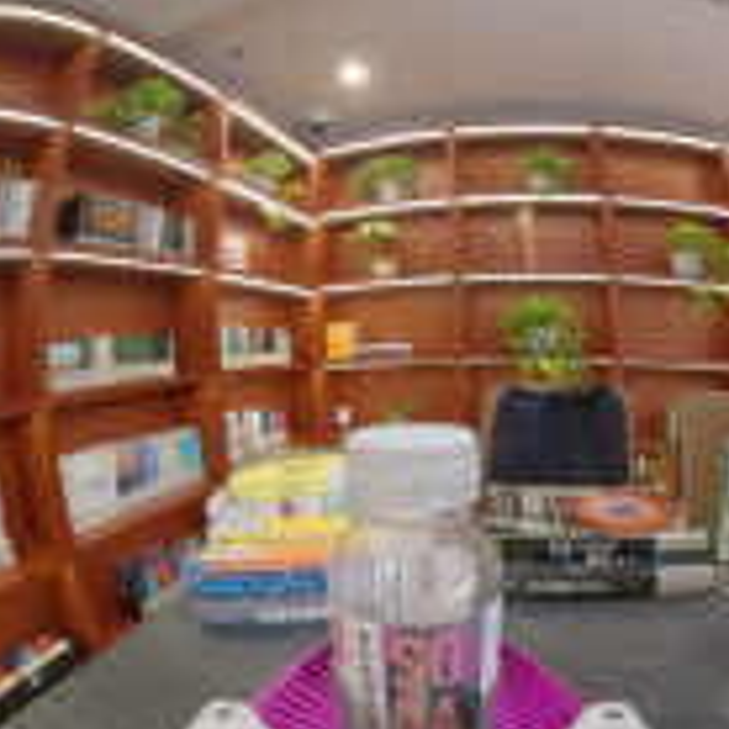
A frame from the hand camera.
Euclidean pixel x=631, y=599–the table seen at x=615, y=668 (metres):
0.11
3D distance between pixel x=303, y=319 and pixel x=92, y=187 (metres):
1.58
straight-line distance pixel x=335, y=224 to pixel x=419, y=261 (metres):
0.59
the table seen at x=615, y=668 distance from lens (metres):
0.23
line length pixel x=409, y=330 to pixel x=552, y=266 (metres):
0.88
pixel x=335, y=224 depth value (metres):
2.76
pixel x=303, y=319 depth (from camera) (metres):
2.78
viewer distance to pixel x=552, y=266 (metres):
2.32
